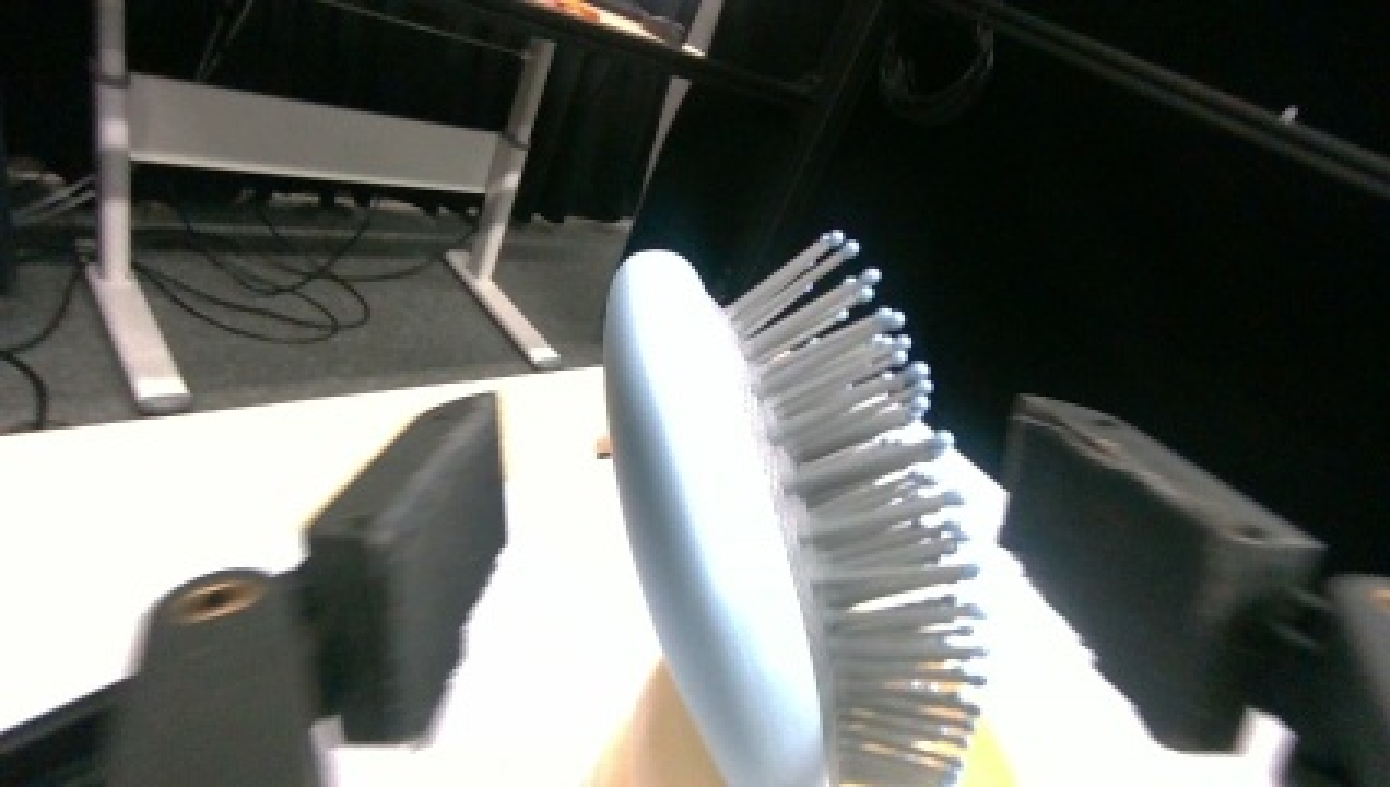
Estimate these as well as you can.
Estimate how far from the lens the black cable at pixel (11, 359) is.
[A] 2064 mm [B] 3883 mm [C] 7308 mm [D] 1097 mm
[D]
